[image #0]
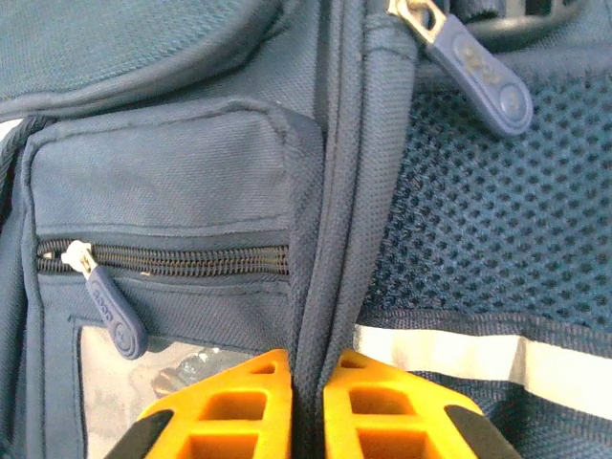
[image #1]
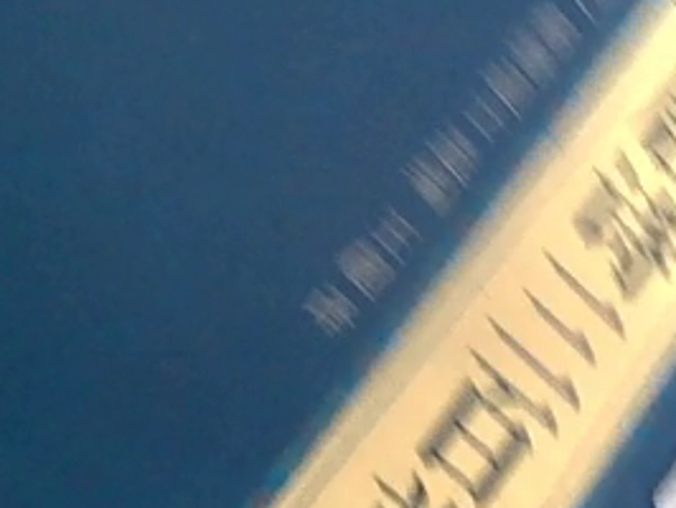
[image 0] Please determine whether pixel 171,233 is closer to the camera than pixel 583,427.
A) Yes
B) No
B)
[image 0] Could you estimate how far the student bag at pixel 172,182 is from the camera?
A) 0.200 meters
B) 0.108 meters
B)
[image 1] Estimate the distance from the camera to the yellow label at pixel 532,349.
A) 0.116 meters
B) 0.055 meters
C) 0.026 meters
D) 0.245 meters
A)
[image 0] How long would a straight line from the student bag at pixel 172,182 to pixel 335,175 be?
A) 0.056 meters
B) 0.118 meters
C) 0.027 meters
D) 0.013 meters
A)
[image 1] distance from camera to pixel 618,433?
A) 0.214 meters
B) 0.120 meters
B)
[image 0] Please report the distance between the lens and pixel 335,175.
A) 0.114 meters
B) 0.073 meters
B)
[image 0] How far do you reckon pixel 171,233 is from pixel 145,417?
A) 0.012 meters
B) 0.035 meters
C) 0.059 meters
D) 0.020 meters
C)
